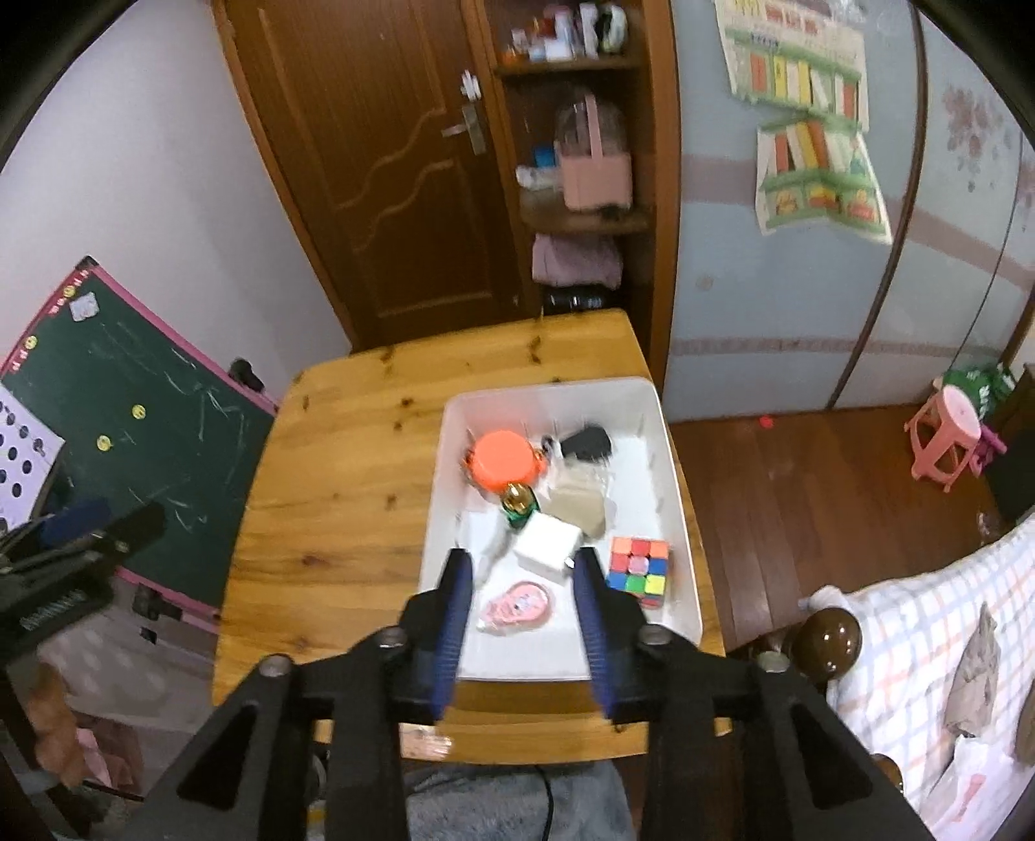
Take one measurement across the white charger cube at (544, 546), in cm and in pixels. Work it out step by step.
Actual size ≈ 6.1 cm
Edge pixels: (534, 572), (557, 519)
Apparent size = √((557 - 534)² + (572 - 519)²) = 58 px
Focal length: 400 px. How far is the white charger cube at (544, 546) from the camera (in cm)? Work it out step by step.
Depth = focal length × actual size / apparent size = 400 × 6.1 / 58 = 42.1 cm
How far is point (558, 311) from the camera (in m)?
1.201
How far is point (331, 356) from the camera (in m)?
1.562
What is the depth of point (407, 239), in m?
1.338
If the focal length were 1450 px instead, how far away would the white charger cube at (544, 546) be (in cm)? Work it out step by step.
Depth = focal length × actual size / apparent size = 1450 × 6.1 / 58 = 152.5 cm
